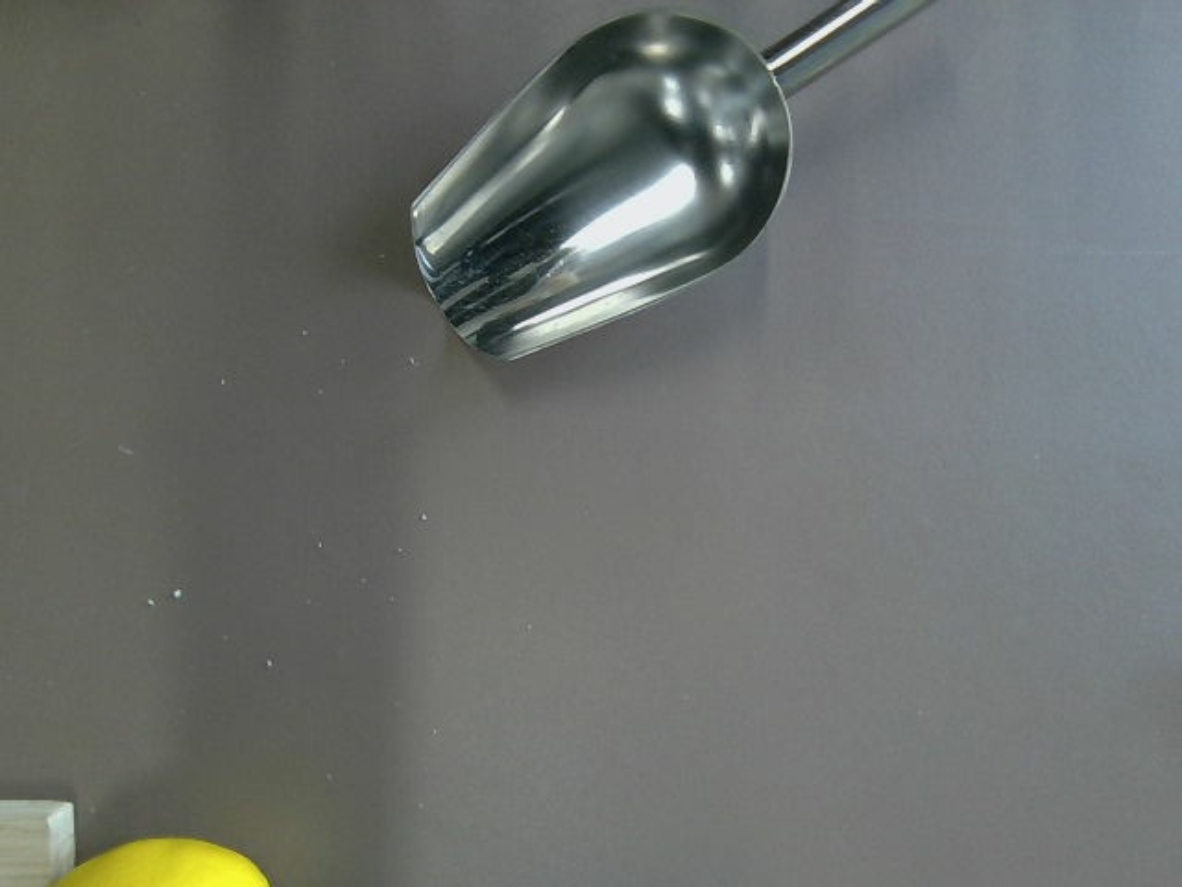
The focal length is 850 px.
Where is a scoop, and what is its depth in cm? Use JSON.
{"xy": [610, 185], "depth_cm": 31.7}
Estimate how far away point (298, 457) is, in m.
0.341
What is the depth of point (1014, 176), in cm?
35.0
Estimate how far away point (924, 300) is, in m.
0.349
